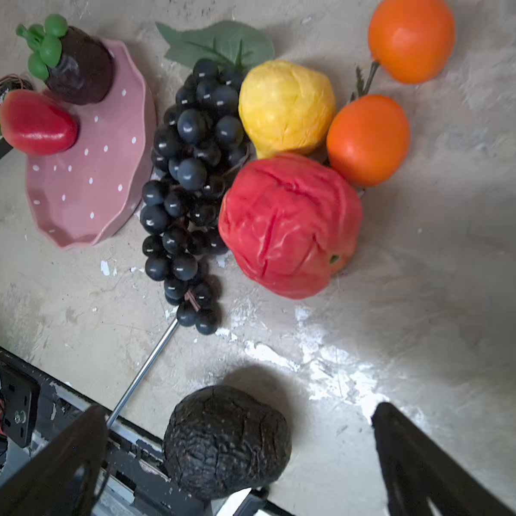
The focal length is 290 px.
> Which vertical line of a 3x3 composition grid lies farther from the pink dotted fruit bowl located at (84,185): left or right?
right
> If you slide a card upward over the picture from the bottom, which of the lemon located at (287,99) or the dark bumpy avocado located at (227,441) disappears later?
the lemon
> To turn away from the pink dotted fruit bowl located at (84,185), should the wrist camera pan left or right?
right
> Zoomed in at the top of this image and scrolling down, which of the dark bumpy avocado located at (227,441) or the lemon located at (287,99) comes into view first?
the lemon
